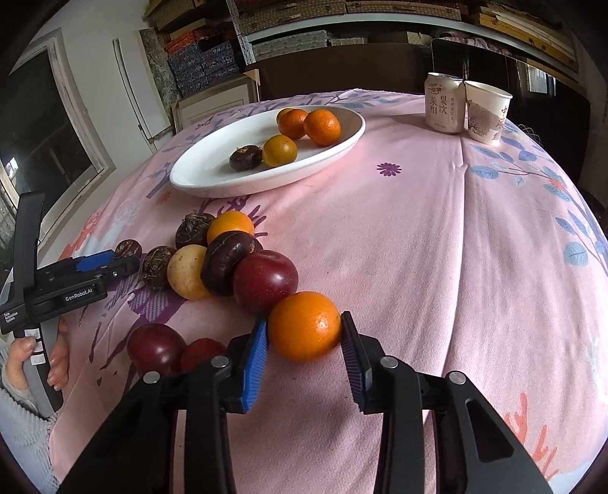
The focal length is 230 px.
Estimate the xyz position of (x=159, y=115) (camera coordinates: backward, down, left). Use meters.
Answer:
(-1.095, -0.941, 0.953)

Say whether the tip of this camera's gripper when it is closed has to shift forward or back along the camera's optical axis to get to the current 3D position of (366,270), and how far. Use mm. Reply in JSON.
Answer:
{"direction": "forward", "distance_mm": 20}

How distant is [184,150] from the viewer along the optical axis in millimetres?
423

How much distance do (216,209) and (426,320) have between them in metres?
0.22

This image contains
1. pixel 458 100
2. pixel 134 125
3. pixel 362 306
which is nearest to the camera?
pixel 362 306

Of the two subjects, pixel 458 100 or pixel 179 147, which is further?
pixel 179 147

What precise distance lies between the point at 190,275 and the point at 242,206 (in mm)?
103

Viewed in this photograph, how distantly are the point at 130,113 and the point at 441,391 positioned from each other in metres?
1.66

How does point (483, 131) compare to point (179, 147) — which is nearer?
point (483, 131)

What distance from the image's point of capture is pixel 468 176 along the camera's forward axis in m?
0.19

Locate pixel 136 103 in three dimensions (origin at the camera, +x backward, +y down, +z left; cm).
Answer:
(-89.8, -95.0, 103.1)

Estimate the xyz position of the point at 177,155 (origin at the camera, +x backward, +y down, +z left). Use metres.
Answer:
(-0.411, -0.222, 0.273)

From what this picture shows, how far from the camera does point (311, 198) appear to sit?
21.0 cm

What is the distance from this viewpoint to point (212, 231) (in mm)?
162

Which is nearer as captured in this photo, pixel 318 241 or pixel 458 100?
pixel 318 241

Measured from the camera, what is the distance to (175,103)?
110.2cm

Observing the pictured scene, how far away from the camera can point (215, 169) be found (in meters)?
0.29

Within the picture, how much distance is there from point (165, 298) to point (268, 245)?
0.10 m

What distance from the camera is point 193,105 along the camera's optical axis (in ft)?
3.54

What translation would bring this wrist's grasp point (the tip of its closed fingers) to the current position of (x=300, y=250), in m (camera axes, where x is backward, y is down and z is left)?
(-0.043, -0.043, 0.005)

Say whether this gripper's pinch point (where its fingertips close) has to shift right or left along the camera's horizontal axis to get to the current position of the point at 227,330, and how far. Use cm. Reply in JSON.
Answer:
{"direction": "left", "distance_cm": 5.2}

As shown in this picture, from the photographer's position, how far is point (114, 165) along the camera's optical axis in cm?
93.1

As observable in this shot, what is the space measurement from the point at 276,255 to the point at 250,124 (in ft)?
1.06

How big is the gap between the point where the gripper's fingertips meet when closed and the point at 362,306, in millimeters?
34

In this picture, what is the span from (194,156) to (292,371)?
1.062 feet

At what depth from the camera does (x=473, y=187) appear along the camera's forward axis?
17.6cm

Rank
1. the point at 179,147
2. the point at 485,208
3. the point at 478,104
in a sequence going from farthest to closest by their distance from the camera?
the point at 179,147, the point at 478,104, the point at 485,208
